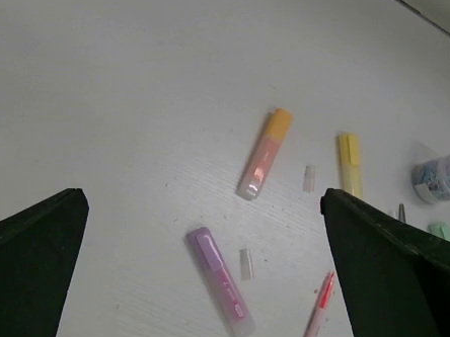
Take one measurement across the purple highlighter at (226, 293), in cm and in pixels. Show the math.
Real size ≈ 11.9 cm
Edge pixels: (196, 230), (246, 335)
Size in the image = sqrt((246 - 196)^2 + (335 - 230)^2) = 116 px
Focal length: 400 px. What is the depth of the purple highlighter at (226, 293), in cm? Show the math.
Distance from the camera = focal length * real size / size in the image = 400 * 11.9 / 116 = 41.0 cm
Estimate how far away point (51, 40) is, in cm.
42.1
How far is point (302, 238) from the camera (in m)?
0.461
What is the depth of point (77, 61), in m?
0.425
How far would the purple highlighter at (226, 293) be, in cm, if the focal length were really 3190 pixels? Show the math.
Distance from the camera = focal length * real size / size in the image = 3190 * 11.9 / 116 = 327.2 cm
